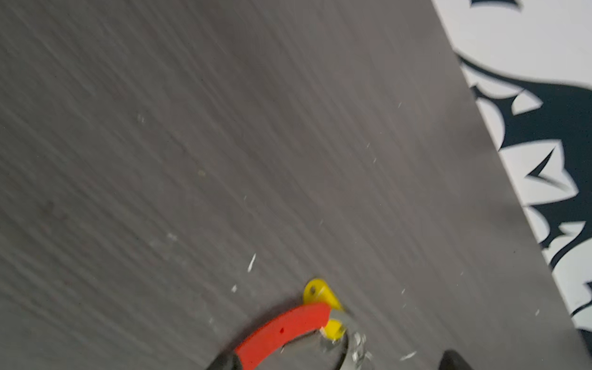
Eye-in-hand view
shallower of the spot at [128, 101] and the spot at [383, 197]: The spot at [128, 101]
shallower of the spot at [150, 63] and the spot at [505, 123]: The spot at [150, 63]
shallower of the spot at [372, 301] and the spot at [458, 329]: The spot at [372, 301]
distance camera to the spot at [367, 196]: 28 centimetres
